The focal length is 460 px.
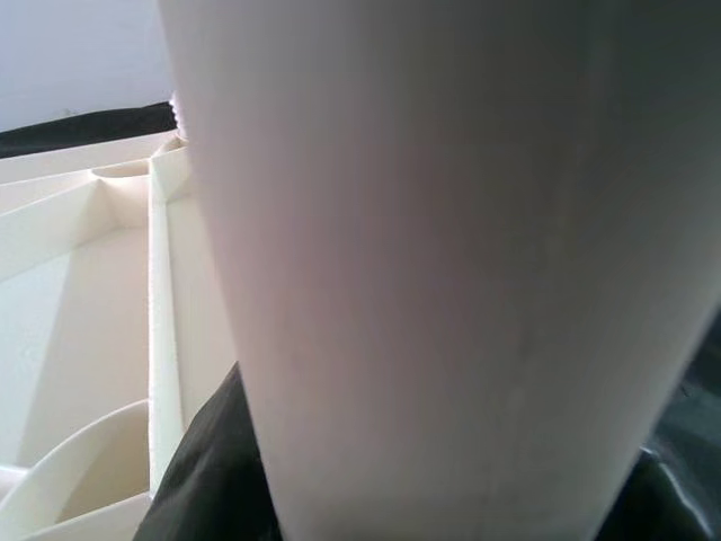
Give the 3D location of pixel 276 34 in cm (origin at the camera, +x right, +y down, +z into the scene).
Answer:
(-0.9, -2.4, 4.7)

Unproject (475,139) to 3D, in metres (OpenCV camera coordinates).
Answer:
(0.012, -0.013, 0.046)

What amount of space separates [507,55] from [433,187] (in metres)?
0.01

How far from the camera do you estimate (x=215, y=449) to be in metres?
0.06

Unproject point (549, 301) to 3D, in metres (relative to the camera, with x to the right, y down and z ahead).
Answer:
(0.021, 0.004, 0.051)

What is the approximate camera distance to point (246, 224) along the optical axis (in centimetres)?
6.0

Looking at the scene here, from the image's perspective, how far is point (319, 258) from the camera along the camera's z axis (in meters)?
0.06

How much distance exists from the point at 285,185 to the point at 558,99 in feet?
0.10

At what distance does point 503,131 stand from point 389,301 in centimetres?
2.2

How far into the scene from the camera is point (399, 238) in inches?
2.01

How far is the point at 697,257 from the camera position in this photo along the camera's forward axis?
52 millimetres

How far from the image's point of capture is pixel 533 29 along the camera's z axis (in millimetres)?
42

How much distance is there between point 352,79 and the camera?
1.85 inches

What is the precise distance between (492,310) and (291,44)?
36mm

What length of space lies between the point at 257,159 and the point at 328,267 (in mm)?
16

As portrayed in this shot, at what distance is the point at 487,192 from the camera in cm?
4.7

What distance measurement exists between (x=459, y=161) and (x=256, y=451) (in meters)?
0.05

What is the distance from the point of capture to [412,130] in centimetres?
4.7
